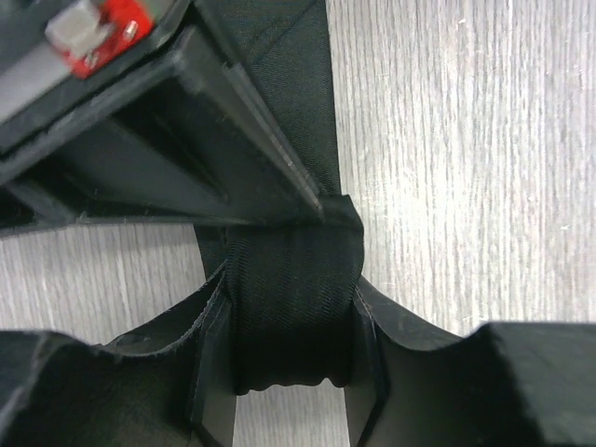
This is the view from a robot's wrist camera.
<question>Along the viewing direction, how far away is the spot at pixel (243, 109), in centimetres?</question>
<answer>8.8</answer>
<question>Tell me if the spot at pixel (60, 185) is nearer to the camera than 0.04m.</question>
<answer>No.</answer>
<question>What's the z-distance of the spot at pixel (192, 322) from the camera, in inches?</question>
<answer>3.3</answer>
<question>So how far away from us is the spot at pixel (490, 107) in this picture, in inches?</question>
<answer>5.7</answer>
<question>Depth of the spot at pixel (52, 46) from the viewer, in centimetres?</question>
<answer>6.4</answer>
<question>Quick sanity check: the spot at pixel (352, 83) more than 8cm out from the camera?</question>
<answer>Yes.</answer>
